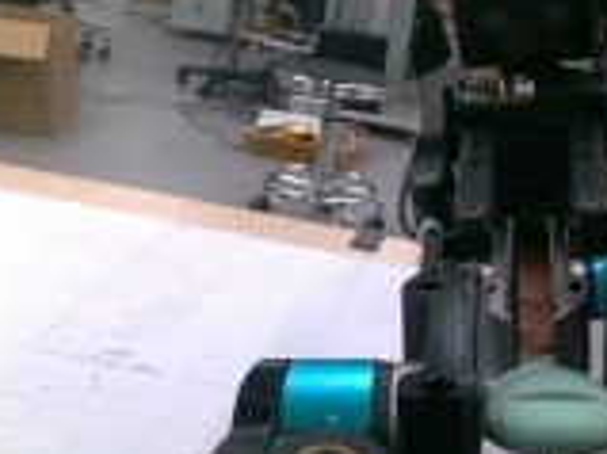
Please report how much more distance separates the camera from the surface at <9, 436> than from the surface at <521, 162>.
A) 12 cm B) 21 cm
A)

depth from camera for the surface at <517, 204>
A) 32 cm B) 45 cm C) 64 cm D) 23 cm
D)

The surface at <93, 272> is how far from the camera?
A) 106 cm B) 73 cm C) 50 cm D) 34 cm
C)

Give the range difference of the surface at <368, 89> relative to the surface at <402, 268>.
A) 283 cm B) 159 cm
B)

What's the camera's distance to the surface at <127, 127>?
A) 522 cm B) 307 cm C) 180 cm
B)

Next, the distance between the surface at <521, 162> and the surface at <93, 272>.
A) 33 cm B) 17 cm
A)

How far is the surface at <127, 127> from the surface at <9, 436>?
A) 76 cm B) 181 cm C) 279 cm D) 118 cm
C)

